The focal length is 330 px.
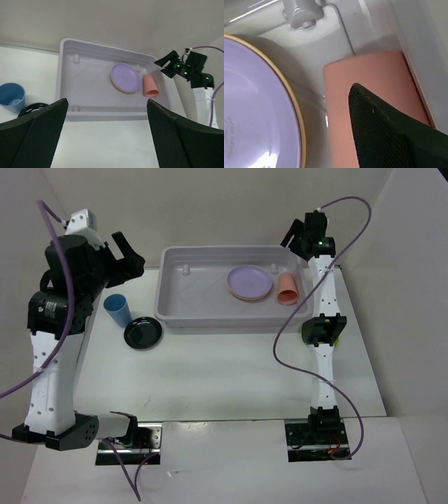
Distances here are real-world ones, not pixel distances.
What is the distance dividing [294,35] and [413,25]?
14.9 cm

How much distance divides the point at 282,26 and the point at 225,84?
79 millimetres

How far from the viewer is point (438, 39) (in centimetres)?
17.4

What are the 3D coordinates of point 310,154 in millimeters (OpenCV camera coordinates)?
(-24, 63, 310)

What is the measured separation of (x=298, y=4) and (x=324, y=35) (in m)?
0.036

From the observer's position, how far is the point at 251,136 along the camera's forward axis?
31.2 centimetres

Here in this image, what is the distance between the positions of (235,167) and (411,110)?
0.185 meters

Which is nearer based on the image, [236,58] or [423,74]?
[423,74]

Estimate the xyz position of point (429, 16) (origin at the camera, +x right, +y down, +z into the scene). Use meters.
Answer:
(0.047, -0.034, 0.174)

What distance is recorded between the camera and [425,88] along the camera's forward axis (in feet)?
0.588

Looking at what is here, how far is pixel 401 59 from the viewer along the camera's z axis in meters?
0.233

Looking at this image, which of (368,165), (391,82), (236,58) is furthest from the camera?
(236,58)

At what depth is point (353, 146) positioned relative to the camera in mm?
232

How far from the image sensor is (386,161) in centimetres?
10.2

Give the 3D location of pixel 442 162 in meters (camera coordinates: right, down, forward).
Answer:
(0.020, 0.015, 0.070)

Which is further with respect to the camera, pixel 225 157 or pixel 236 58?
pixel 225 157

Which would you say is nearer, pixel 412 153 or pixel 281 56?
pixel 412 153

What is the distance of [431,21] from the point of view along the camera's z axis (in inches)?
6.85

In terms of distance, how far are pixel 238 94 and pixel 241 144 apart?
0.160 ft

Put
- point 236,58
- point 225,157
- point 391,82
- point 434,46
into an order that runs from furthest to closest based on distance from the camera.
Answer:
point 225,157 → point 236,58 → point 391,82 → point 434,46

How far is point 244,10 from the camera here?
310mm

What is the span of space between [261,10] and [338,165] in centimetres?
15.9

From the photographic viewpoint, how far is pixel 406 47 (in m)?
0.184
